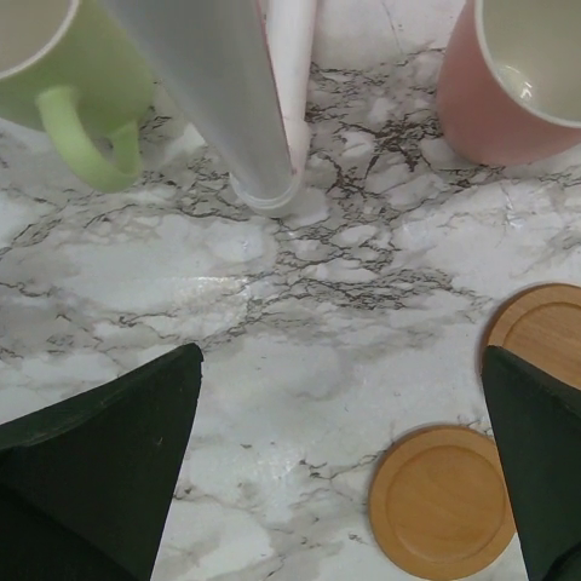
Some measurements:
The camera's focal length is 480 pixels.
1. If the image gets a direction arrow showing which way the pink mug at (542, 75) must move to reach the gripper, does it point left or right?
left
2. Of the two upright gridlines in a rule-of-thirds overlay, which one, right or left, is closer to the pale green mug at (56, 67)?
left
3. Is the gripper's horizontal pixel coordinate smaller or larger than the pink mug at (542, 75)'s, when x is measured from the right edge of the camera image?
larger
